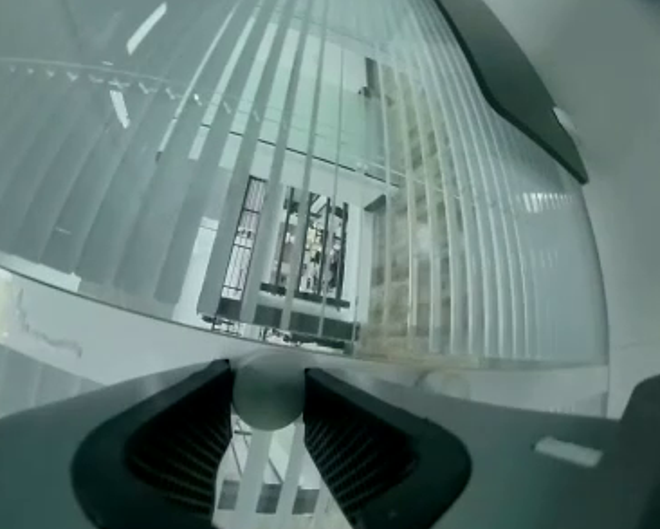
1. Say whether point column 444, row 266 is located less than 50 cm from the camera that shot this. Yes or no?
yes
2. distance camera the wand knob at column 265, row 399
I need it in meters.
0.103 m
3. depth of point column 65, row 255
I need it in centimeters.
10.0 cm
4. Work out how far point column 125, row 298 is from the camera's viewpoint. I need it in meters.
0.111 m
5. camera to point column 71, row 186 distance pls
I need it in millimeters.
107 mm
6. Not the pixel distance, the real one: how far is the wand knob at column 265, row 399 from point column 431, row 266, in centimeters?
14.4 cm
